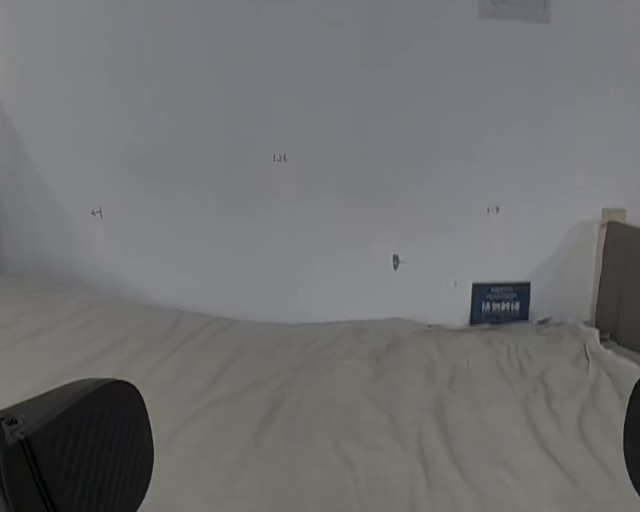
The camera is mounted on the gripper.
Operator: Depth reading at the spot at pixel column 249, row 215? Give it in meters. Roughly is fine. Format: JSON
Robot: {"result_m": 1.25}
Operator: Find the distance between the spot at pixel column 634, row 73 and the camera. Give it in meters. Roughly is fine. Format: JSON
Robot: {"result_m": 0.96}
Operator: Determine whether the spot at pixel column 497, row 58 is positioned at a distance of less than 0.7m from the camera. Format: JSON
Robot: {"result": false}
